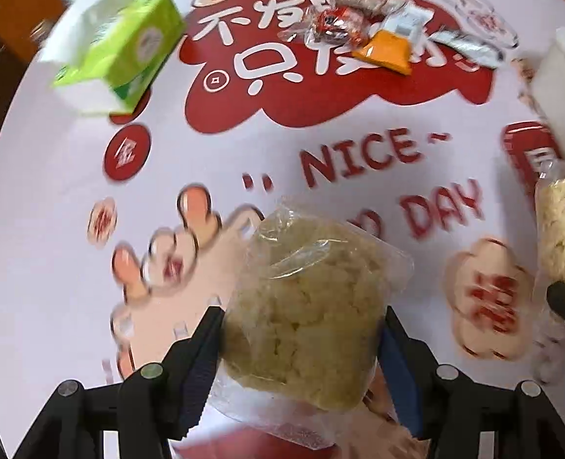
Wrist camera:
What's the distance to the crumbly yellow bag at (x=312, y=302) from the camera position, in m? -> Around 0.098 meters
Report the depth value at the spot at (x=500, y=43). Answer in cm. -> Around 23.8 centimeters
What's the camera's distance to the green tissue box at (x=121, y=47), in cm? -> Around 20.8 centimeters
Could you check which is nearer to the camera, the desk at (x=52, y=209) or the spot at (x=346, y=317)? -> The spot at (x=346, y=317)
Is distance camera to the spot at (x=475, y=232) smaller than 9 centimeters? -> No
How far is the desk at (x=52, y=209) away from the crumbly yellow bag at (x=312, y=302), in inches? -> Around 11.5 inches
